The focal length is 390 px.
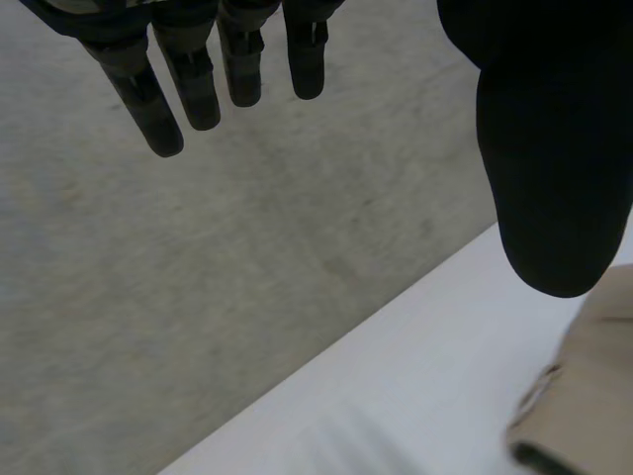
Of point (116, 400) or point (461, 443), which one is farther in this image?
point (116, 400)

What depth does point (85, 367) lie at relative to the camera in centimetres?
54.6

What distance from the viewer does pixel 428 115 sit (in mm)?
713

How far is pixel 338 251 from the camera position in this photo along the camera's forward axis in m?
0.657

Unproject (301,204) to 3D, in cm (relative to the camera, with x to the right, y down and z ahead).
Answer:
(-2.7, -6.0, 64.1)

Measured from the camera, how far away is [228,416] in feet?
1.962

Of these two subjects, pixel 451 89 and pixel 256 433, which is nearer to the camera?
pixel 256 433

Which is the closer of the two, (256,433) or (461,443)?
(461,443)

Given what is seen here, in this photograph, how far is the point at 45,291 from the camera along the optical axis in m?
0.534

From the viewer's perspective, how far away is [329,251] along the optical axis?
0.653 metres

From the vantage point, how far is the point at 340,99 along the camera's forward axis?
2.184ft

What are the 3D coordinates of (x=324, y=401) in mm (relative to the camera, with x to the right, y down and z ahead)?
(9, 201, 484)

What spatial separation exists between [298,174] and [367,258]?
0.186 metres

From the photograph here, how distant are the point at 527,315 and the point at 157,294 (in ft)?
1.604

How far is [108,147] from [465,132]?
61.4cm

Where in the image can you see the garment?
(588, 386)

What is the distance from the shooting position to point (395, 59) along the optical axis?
2.291 feet

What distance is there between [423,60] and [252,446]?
27.25 inches
